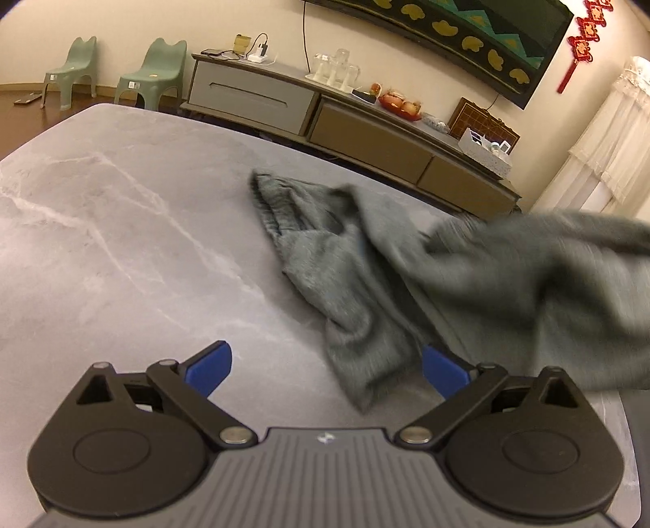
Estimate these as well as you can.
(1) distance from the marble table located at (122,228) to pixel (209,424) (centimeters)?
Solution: 26.9
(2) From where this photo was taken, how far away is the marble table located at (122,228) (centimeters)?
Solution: 24.9
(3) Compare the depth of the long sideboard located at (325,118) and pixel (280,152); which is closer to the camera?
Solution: pixel (280,152)
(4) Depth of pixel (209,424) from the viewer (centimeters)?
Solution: 6.4
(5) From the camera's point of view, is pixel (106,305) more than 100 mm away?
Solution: yes
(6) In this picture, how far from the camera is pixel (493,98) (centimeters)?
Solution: 130.5
